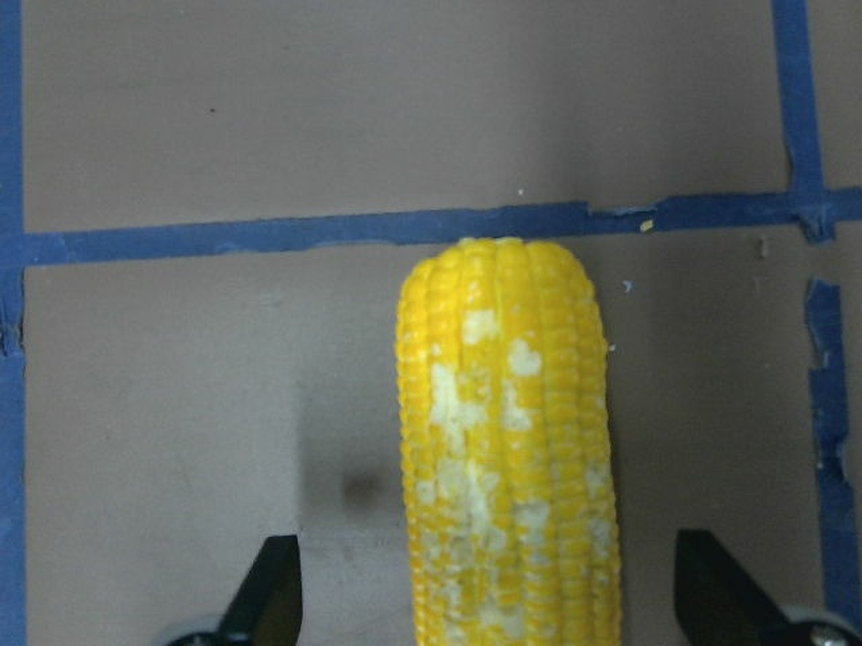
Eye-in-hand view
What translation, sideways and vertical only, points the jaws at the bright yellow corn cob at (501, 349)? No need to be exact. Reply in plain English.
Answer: The offset is 0 inches right and 2 inches up.
